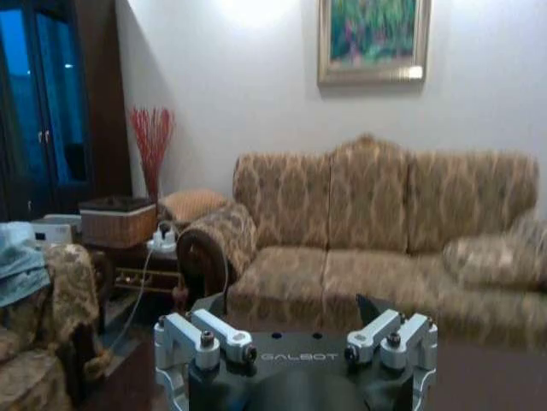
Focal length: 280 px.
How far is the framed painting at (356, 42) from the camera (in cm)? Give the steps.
Physical size ≈ 77.5 cm
Edges: (319, 42), (426, 42)
Size in the image = 426 - 319 = 107 px
Distance = focal length · physical size / size in the image = 280 · 77.5 / 107 = 202.8 cm
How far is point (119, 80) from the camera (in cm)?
246.6
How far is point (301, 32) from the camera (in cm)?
216.9
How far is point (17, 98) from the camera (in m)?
2.300
